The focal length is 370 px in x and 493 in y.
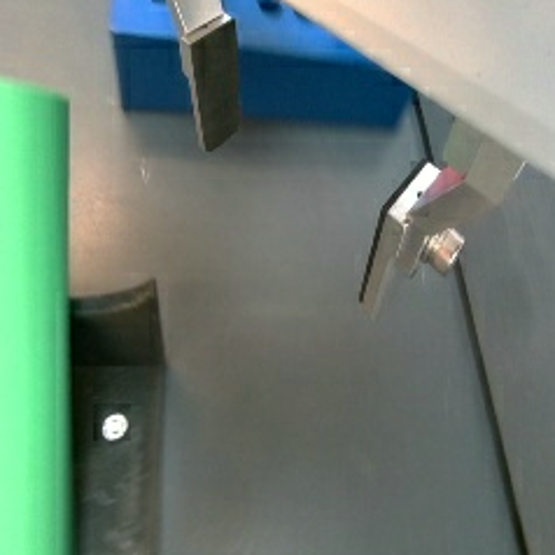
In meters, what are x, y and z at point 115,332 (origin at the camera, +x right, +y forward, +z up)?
(-0.073, 0.163, -0.019)

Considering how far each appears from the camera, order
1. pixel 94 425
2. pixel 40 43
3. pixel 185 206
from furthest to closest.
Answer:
pixel 40 43
pixel 185 206
pixel 94 425

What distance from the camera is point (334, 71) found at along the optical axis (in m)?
0.268

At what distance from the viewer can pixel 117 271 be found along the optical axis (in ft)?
0.729

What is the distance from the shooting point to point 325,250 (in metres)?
0.261

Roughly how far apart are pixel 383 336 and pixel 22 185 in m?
0.208

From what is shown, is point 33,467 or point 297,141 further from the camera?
point 297,141

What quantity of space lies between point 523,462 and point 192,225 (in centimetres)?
23.6

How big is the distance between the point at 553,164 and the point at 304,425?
17.2 cm

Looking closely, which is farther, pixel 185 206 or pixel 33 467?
pixel 185 206

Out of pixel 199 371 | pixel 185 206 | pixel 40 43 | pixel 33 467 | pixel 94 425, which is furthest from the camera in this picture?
pixel 40 43

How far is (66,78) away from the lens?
0.265 meters

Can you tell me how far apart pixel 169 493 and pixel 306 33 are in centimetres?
24.2

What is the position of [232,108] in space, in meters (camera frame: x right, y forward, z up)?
(-0.018, 0.139, 0.049)

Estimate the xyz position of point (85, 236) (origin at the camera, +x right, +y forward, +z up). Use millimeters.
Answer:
(-121, 225, 19)

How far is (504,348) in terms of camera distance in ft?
0.793

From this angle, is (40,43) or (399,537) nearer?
(399,537)

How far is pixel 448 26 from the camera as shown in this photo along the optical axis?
0.068 meters

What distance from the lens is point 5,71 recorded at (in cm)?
25.6

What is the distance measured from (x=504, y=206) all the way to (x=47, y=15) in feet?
1.208

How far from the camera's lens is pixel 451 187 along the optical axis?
91 mm

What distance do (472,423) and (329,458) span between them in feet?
0.330

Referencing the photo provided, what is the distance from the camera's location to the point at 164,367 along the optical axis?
0.677ft
